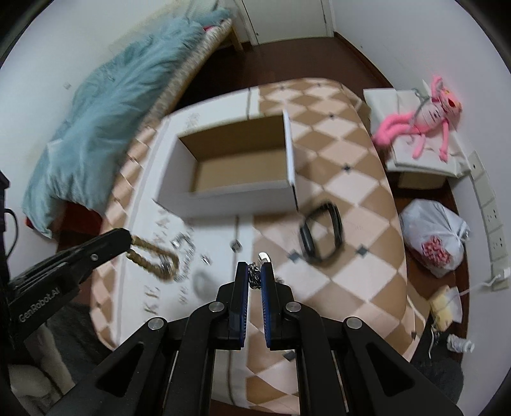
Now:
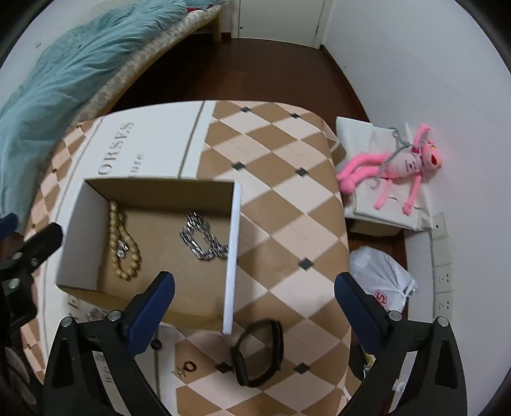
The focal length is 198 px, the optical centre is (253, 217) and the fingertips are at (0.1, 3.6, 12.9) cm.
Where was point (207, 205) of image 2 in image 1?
[266, 141]
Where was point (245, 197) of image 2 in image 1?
[293, 134]
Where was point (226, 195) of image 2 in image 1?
[279, 126]
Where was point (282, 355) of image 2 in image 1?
[343, 237]
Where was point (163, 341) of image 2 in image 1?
[242, 243]
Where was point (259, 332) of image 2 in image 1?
[320, 219]
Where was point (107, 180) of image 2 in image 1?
[195, 133]
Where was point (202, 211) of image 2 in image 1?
[263, 147]
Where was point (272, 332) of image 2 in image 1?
[330, 214]
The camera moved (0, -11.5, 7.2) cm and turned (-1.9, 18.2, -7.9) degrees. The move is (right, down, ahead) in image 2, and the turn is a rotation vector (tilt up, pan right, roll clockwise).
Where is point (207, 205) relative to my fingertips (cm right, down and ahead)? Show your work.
Same point in image 1: (266, 141)
Lens distortion: too large to triangulate
Depth ≈ 19.5 cm
Right of the camera ≈ -4.7 cm
Down from the camera ≈ -1.3 cm
From the fingertips = (right, down, depth) - fingertips = (-4.7, -1.3, 19.5) - (0.1, 3.6, 12.9) = (-4.8, -4.9, 6.6) cm
If I closed now, would that point be between the fingertips? no
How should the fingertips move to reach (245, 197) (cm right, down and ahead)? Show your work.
Same point in image 1: (293, 134)
Lens distortion: too large to triangulate
Depth ≈ 22.8 cm
Right of the camera = (x - centre x) * depth / focal length = (245 - 253) * 22.8 / 198 = -0.9 cm
Down from the camera = (y - centre y) * depth / focal length = (197 - 217) * 22.8 / 198 = -2.3 cm
From the fingertips = (right, down, depth) - fingertips = (-0.9, -2.3, 22.8) - (0.1, 3.6, 12.9) = (-1.0, -5.9, 9.9) cm
If I closed now, would that point be between the fingertips? no
